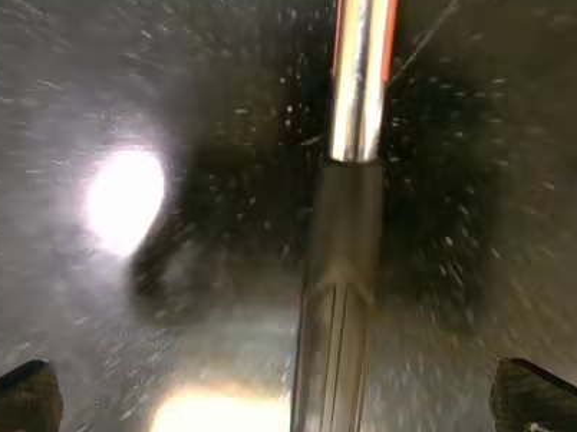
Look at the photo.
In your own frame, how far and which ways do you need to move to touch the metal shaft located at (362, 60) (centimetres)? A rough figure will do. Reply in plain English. From the current fingertip position, the metal shaft located at (362, 60) is reached by moving 2 cm to the right, 6 cm up and 3 cm forward.
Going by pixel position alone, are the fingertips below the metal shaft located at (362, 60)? Yes.
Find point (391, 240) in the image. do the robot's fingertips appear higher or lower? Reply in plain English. The robot's fingertips are lower in the image.
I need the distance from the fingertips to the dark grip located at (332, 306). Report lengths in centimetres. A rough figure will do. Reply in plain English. From the fingertips, the distance to the dark grip located at (332, 306) comes to 2 cm.
